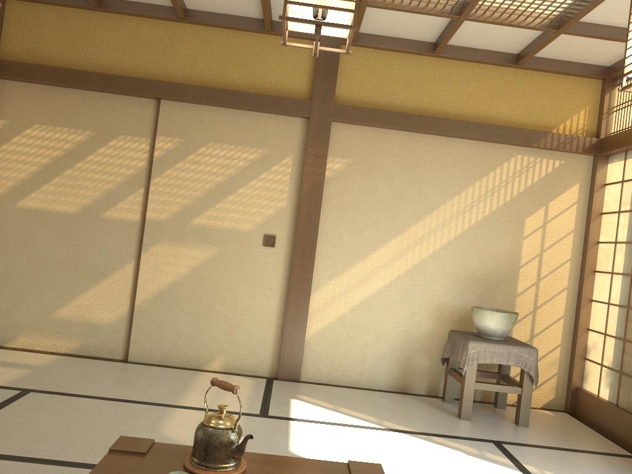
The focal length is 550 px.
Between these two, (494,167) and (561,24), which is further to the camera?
(494,167)

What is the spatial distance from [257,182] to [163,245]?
96 cm

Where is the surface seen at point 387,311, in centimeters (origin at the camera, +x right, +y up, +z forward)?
(62, -64, 470)

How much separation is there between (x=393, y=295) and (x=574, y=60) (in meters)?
2.54

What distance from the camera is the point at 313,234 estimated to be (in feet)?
15.1

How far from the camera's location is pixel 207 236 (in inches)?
183

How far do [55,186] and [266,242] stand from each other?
185cm

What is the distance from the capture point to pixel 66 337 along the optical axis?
462 cm

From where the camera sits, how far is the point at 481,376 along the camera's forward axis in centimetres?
452

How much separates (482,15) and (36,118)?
368 centimetres

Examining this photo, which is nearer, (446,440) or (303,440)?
(303,440)

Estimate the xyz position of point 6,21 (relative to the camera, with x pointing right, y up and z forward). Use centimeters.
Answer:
(-260, 181, 460)

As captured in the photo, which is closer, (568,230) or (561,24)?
(561,24)

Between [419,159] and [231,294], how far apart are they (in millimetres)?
1992

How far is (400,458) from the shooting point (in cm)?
313

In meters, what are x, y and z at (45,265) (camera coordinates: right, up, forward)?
(-2.28, -0.24, 4.62)

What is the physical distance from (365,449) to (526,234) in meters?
2.52

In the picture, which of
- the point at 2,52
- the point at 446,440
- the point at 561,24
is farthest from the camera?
the point at 2,52

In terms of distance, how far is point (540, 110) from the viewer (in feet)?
15.6

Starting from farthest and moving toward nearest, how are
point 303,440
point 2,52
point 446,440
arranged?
point 2,52
point 446,440
point 303,440

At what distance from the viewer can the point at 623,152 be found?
177 inches

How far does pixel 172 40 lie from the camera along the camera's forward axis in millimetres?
4651

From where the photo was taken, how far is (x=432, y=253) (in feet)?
15.5
